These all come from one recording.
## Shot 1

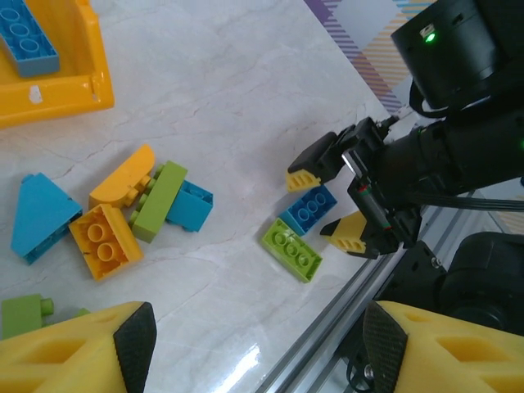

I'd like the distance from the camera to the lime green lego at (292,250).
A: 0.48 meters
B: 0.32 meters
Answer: B: 0.32 meters
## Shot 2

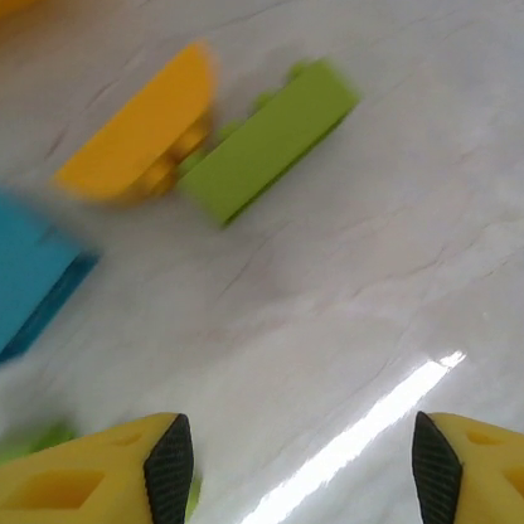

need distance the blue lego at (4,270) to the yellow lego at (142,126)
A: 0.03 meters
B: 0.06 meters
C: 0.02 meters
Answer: B: 0.06 meters
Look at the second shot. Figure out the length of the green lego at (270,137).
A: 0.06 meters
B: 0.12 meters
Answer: A: 0.06 meters
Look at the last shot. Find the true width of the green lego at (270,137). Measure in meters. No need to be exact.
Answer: 0.02 meters
